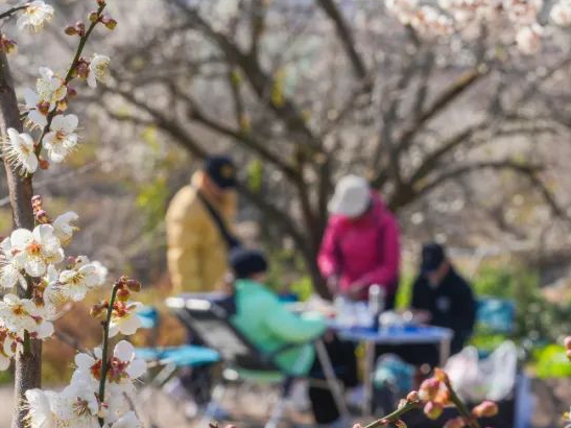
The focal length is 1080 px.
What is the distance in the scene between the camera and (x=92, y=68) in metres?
1.81

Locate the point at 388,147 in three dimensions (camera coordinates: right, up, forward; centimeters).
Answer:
(67, 43, 705)

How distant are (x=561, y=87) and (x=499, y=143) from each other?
17.7 feet

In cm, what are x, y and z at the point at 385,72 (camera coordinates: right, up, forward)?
(84, 118, 910)

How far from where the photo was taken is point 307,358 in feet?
20.4

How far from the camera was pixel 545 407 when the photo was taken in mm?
7068

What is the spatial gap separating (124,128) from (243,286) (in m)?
7.96

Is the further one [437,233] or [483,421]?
[437,233]

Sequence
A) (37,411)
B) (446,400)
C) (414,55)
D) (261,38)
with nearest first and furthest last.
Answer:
(446,400) → (37,411) → (414,55) → (261,38)

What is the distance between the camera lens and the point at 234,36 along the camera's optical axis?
9.12 metres

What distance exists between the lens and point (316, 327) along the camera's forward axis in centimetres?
611

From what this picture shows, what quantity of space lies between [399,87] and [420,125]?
1.21 ft

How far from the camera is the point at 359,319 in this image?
250 inches

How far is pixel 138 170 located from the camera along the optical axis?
14.5 meters

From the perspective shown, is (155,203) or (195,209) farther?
(155,203)

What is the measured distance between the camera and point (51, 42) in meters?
14.0

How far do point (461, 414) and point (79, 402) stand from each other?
1.93ft

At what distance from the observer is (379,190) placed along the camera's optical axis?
9.85 meters

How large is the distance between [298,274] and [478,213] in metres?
5.83

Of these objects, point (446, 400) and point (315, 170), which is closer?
point (446, 400)

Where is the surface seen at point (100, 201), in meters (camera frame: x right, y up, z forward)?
(-2.65, 0.17, 15.57)

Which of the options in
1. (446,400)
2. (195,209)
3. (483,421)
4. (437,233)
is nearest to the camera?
(446,400)

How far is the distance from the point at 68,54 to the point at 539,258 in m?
6.97
